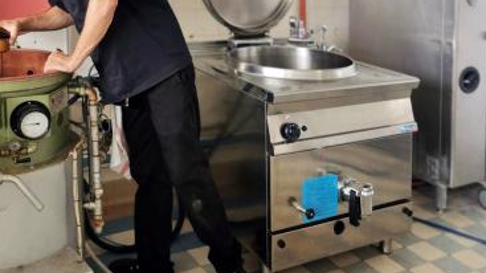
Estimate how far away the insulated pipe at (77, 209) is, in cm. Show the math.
Opposite edges: (74, 148), (80, 258)
Real span: about 34.0 cm
Span in pixels = sqrt((80 - 74)^2 + (258 - 148)^2) = 110 px
Focal length: about 570 px
Distance from the camera = focal length * real span / span in pixels = 570 * 34.0 / 110 = 176.2 cm
